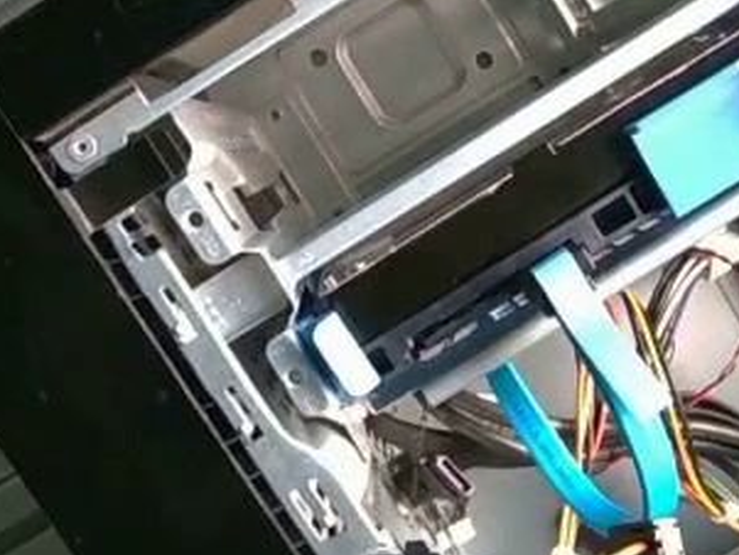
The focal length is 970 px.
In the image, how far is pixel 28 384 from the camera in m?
0.174

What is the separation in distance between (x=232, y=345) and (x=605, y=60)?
0.303 ft

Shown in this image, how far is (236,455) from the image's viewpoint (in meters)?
0.179

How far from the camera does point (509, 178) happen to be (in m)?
0.189

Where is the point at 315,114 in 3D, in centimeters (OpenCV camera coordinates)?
(-1.9, -5.7, 33.5)

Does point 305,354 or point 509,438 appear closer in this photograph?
point 305,354

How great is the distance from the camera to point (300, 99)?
334 millimetres

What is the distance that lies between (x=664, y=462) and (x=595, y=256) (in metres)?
0.042

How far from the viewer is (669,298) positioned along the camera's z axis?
315 millimetres

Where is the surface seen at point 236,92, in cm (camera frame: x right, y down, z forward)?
(-4.5, -6.4, 33.1)

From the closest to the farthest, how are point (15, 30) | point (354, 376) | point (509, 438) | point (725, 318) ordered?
point (15, 30) → point (354, 376) → point (509, 438) → point (725, 318)

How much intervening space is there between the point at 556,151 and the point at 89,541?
4.48 inches

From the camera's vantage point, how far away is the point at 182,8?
0.164 meters

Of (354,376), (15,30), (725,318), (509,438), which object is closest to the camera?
(15,30)

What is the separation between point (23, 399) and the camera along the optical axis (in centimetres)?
17.5

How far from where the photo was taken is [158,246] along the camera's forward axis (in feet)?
0.598

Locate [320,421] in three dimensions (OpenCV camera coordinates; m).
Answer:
(-0.011, 0.031, 0.211)

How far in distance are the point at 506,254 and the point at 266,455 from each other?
0.197 ft

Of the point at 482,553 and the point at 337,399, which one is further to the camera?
the point at 482,553

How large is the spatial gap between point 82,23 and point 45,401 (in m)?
0.067

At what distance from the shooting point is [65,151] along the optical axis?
0.571 ft

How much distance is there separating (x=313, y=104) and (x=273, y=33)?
163 millimetres

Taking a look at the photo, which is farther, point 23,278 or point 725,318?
point 725,318
